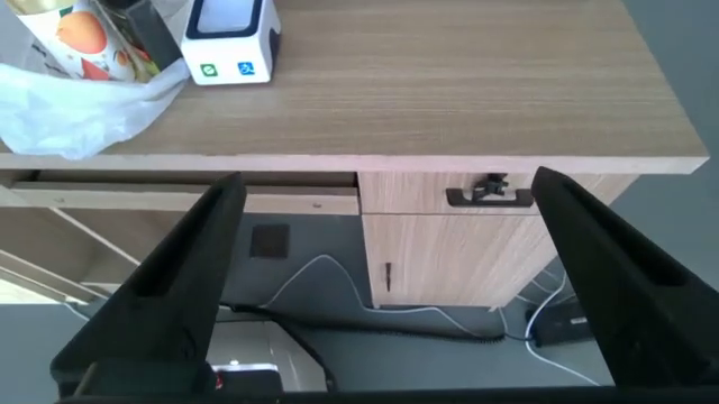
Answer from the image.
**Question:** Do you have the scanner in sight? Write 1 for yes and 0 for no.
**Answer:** 1

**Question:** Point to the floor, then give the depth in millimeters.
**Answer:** (x=336, y=293), 931 millimeters

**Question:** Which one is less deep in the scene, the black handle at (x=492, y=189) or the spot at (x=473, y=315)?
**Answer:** the black handle at (x=492, y=189)

